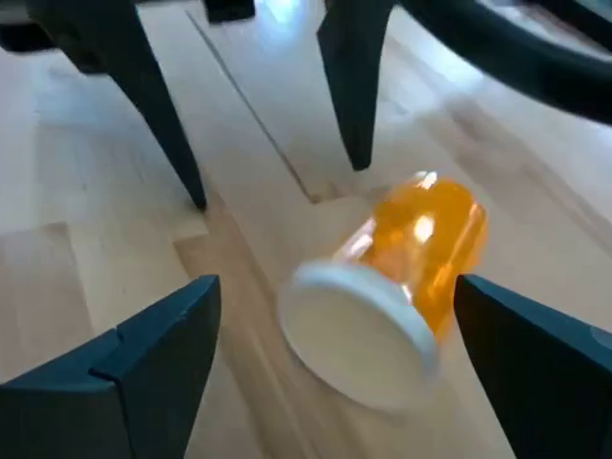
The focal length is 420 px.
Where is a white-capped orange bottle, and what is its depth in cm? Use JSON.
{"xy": [366, 298], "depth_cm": 9.7}
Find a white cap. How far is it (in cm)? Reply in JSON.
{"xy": [357, 332], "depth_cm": 10.5}
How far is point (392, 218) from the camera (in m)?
0.126
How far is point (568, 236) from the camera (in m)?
0.196
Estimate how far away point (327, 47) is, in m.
0.181
